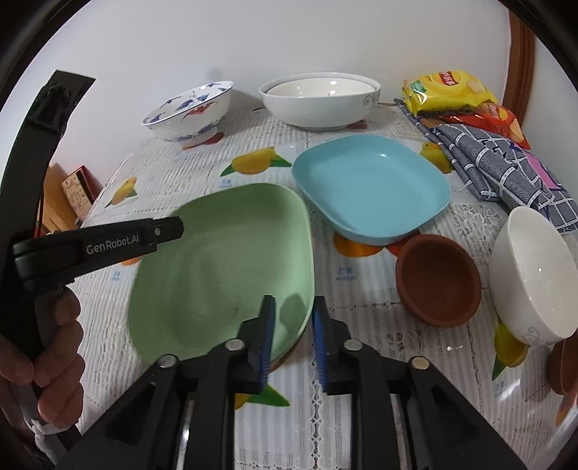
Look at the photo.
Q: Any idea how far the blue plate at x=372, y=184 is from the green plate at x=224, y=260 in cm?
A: Approximately 16.4 cm.
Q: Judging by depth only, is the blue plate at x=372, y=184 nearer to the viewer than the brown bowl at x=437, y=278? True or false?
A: False.
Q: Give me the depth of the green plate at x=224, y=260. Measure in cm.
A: Approximately 17.4 cm.
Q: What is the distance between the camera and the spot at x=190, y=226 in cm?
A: Approximately 17.6 cm.
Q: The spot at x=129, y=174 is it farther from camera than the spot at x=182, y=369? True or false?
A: True.
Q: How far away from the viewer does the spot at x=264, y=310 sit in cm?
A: Approximately 10.3 cm.
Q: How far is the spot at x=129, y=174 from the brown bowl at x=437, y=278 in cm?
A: Approximately 49.2 cm.
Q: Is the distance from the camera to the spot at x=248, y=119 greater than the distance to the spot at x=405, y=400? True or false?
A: True.
